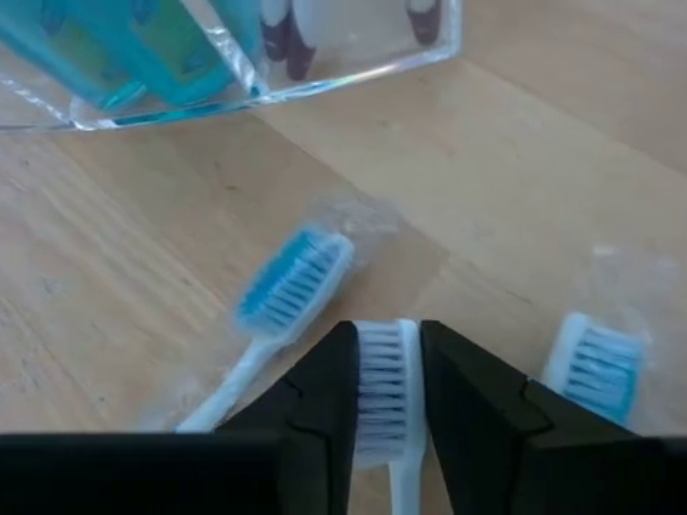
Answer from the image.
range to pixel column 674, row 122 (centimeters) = 10
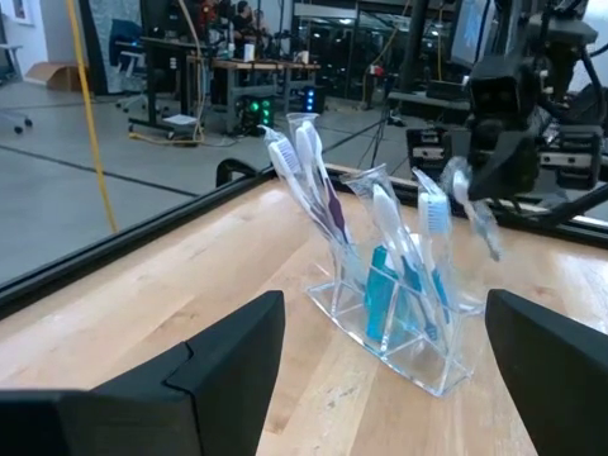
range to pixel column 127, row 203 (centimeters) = 241
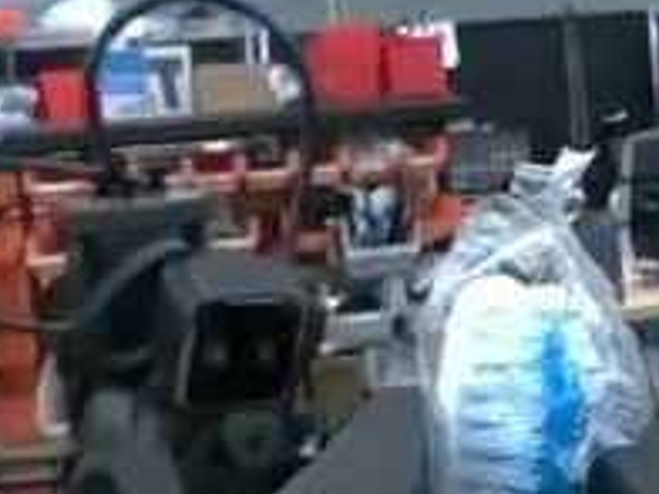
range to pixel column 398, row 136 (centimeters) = 216
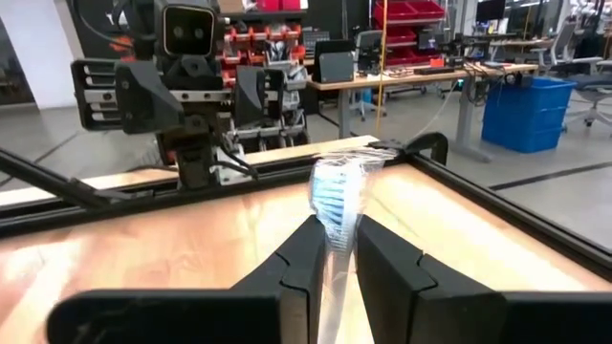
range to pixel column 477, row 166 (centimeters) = 249
